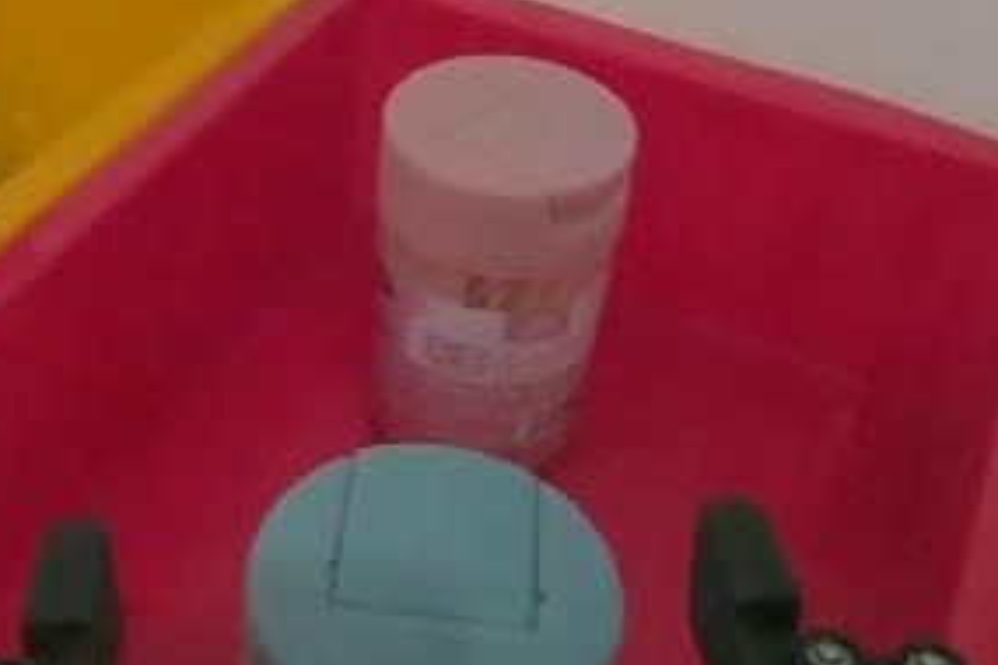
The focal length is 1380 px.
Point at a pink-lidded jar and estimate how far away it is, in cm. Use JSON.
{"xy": [502, 190], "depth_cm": 25.4}
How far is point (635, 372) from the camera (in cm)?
33.4
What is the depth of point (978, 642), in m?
0.19
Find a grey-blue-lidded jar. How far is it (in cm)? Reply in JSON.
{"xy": [432, 600], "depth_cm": 17.8}
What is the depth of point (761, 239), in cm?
32.6
